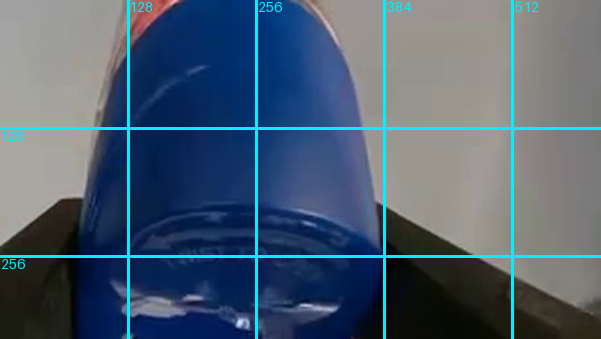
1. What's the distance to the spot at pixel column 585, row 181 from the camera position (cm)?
roughly 32.9 cm
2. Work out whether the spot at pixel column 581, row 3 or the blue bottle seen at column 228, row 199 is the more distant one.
the spot at pixel column 581, row 3
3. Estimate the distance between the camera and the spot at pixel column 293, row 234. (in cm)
roughly 7.7 cm
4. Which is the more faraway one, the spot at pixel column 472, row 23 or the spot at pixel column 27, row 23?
the spot at pixel column 472, row 23
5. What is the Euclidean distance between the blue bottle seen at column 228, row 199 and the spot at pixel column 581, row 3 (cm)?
roughly 26.7 cm
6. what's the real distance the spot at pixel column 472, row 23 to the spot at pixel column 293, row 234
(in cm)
roughly 23.8 cm
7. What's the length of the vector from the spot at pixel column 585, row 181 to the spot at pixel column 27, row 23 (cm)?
roughly 25.6 cm
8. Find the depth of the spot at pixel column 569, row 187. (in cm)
roughly 32.8 cm
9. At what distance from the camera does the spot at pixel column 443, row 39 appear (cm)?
roughly 29.3 cm
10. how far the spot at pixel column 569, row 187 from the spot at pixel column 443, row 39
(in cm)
roughly 9.3 cm
